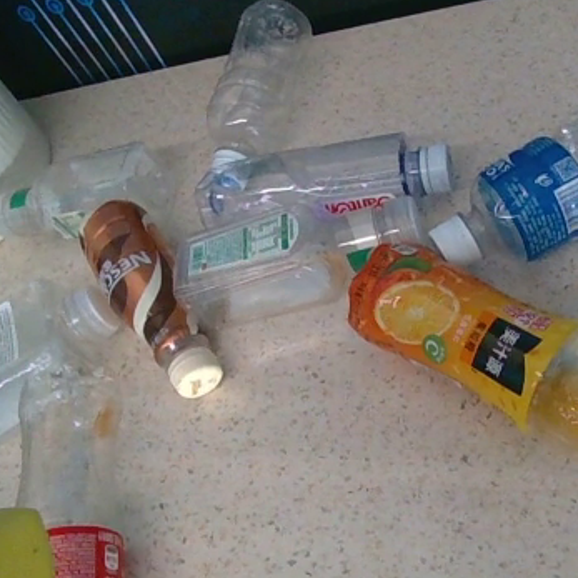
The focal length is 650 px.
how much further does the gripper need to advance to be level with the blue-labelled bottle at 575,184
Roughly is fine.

28cm.

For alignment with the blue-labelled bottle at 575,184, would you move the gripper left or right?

Right.

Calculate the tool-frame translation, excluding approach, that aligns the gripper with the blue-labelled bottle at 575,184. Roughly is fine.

12cm right, 3cm down.

